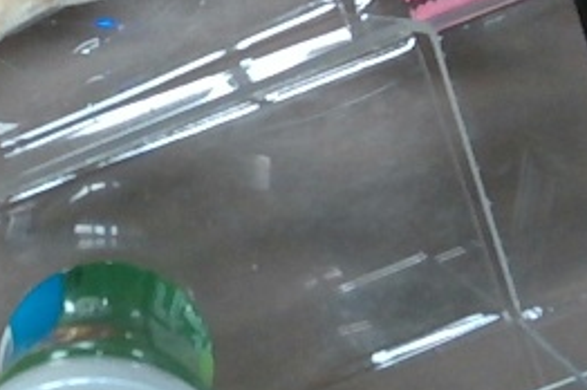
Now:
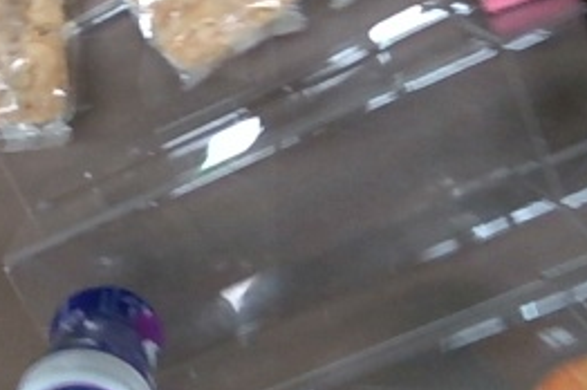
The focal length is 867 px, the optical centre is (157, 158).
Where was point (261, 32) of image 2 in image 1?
[38, 2]
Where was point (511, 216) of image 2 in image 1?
[431, 331]
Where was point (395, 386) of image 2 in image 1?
out of view
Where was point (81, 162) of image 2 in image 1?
out of view
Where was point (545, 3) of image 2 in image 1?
out of view
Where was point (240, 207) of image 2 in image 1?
[19, 295]
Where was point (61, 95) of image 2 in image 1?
out of view
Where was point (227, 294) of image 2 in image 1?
out of view
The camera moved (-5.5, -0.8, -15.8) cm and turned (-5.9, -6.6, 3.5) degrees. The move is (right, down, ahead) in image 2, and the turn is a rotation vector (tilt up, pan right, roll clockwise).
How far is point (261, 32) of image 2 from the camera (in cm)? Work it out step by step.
Same point in image 1: (38, 2)
Lens distortion: small
Corrected for the turn = (38, 2) rotated by (5.9, 6.6, -3.5) degrees = (125, -86)
Disparity in x = 125 - 261 = -136 px
Pixels from centre = 125 - 157 = -32 px
Depth = (focal length * move right - pixels from centre * move ahead) / disparity = (867 * (-5.5) - (-32) * (-15.8)) / (-136) = (-4768.5 - 505.6) / (-136) = -5274.1 / (-136) = 38.8 cm
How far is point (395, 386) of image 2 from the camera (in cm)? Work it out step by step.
Same point in image 1: out of view, so can't triangulate
Depth by eye ~ 47.5 cm
